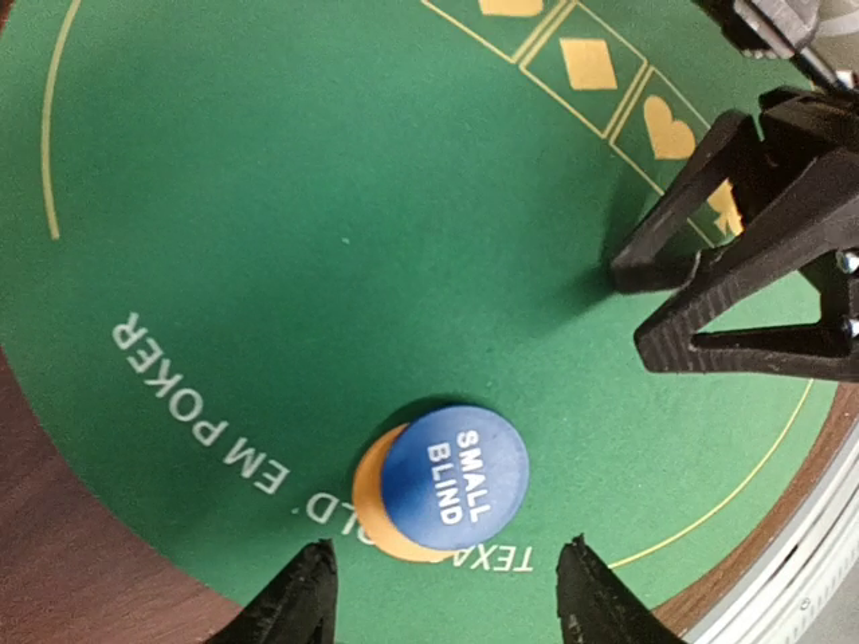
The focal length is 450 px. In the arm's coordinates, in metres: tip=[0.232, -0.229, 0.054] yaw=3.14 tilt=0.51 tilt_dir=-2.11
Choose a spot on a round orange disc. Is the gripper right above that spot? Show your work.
Round orange disc: pixel (376, 517)
Going straight down, the gripper lands at: (412, 505)
Offset right in the image ≈ -0.011 m
Offset up in the image ≈ -0.005 m
Image right, in the arm's axes = (cos(yaw), sin(yaw)) = (cos(3.14), sin(3.14)) = (-1.000, 0.002)
Image up, in the arm's axes = (-sin(yaw), cos(yaw)) = (-0.002, -1.000)
Move = offset right × image right + offset up × image up = -0.011 × (-1.000, 0.002) + (-0.005) × (-0.002, -1.000) = (0.011, 0.005) m
Goal = tip + move = (0.232, -0.229) + (0.011, 0.005) = (0.243, -0.224) m
Distance to move = √(0.011² + 0.005²) = 0.012 m
Lined up (within 0.02 m)? 0.012 < 0.02, so yes
